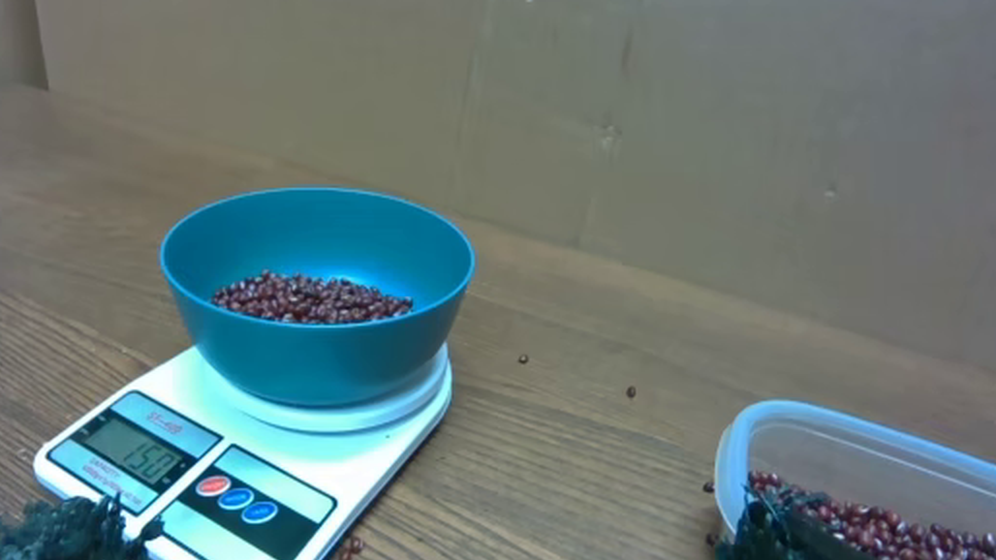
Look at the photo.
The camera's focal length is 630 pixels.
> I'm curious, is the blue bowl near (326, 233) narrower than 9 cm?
no
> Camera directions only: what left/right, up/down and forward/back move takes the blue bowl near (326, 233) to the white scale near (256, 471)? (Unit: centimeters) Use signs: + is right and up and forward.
(-1.5, -12.9, -11.5)
